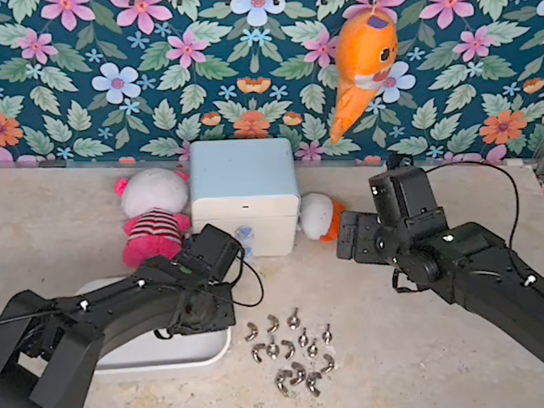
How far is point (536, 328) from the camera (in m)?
0.54
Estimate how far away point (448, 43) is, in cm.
106.0
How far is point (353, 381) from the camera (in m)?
0.94
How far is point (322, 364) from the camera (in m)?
0.96
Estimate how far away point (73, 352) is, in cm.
51.5
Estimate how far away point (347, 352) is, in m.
0.97
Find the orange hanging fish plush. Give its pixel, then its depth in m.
(368, 34), 0.935 m
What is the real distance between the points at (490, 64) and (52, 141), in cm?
83.8
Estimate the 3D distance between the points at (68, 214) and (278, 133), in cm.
43.6
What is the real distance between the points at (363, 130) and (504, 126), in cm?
27.6
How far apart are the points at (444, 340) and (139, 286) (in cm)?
57.3
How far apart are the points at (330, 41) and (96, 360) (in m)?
0.74
